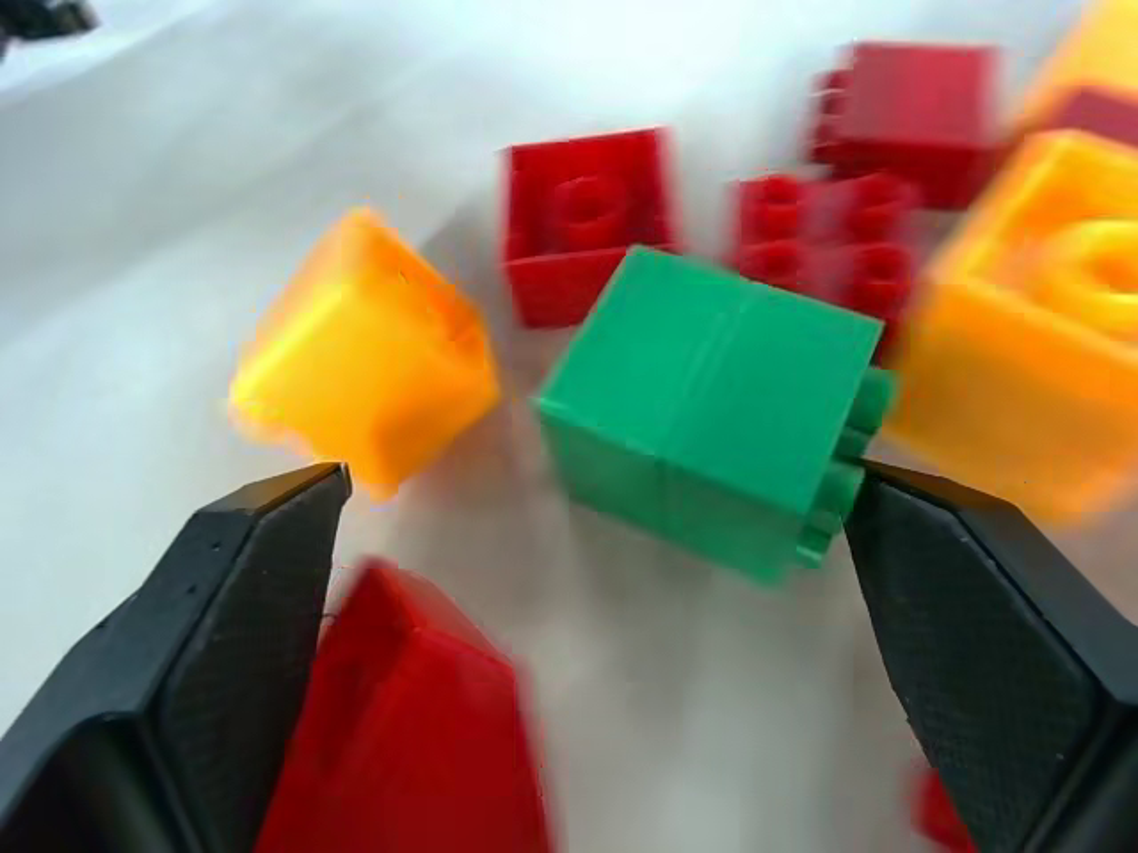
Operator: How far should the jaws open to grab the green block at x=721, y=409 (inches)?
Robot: 1.6
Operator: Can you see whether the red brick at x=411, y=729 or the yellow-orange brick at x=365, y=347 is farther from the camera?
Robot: yellow-orange brick
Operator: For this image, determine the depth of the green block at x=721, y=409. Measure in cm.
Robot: 9.0
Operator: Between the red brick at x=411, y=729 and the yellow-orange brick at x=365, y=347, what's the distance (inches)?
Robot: 2.1
